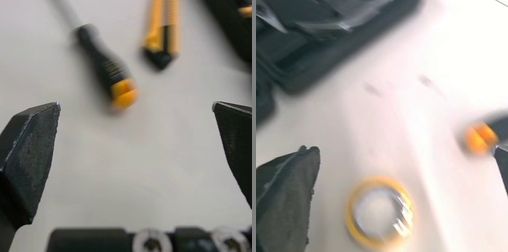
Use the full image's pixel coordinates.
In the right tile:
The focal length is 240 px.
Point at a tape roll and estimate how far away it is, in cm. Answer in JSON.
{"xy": [379, 213], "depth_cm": 17.0}
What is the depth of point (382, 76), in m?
0.220
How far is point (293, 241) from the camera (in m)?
0.068
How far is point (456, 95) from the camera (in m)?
0.210
